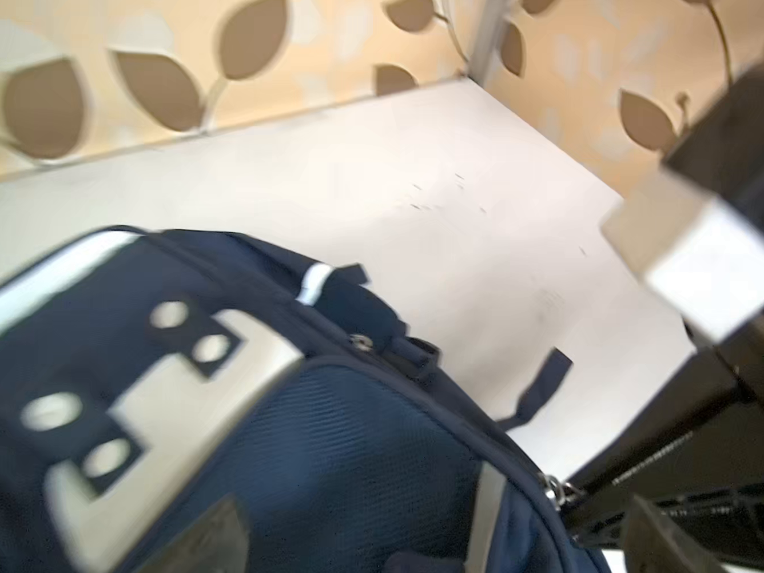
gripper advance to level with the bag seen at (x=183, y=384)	105 millimetres
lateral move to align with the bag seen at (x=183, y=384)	137 millimetres to the left
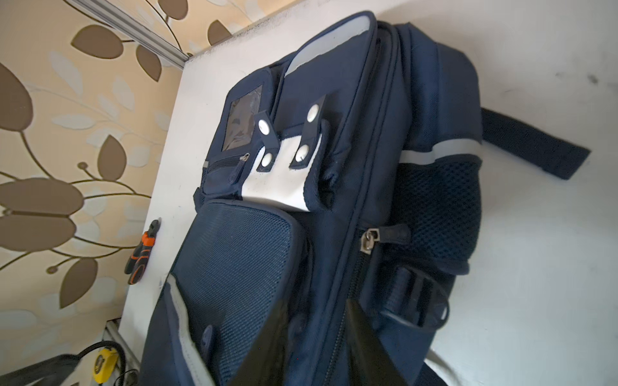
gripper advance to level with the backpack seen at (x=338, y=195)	75 millimetres
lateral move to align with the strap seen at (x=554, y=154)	192 millimetres to the right
